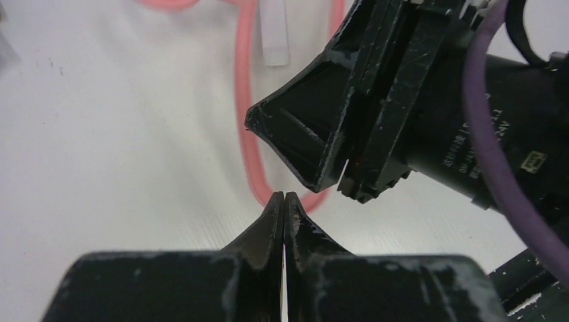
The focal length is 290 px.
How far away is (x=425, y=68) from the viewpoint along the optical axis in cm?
10.0

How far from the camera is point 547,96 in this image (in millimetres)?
95

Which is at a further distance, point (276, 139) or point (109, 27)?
point (109, 27)

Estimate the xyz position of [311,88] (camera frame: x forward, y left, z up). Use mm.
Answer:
(145, -11, 37)

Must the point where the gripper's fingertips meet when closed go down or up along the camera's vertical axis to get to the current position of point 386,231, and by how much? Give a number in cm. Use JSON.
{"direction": "down", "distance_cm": 6.0}

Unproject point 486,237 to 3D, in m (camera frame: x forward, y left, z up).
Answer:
(0.330, -0.227, -0.086)

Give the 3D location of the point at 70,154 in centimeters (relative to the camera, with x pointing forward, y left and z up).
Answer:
(31.7, 24.1, 0.8)

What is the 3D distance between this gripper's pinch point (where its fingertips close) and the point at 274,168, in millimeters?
180

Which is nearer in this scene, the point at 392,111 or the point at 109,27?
the point at 392,111

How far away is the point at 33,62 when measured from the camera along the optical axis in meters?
0.331

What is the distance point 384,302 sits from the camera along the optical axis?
30 millimetres

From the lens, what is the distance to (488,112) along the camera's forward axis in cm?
9.2

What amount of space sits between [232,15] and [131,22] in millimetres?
121

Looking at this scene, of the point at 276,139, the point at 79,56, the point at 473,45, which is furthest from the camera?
the point at 79,56

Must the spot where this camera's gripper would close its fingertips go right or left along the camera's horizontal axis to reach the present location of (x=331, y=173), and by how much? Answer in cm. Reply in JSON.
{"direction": "right", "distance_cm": 2.2}

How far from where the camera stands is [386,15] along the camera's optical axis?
0.102 metres

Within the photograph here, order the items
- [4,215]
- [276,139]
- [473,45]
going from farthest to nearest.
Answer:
[4,215] → [276,139] → [473,45]

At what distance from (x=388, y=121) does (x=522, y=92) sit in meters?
0.045

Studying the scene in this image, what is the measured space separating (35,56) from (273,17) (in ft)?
0.913

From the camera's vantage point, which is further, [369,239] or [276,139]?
[369,239]

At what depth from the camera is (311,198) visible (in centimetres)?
32.5

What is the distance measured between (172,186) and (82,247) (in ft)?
0.364

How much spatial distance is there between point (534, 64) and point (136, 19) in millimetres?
389

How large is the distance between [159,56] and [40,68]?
134mm

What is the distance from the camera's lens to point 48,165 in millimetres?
314

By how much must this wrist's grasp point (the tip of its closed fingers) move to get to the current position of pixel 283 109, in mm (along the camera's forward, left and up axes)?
(10, 1, 47)

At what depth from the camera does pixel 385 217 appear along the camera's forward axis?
1.072 ft
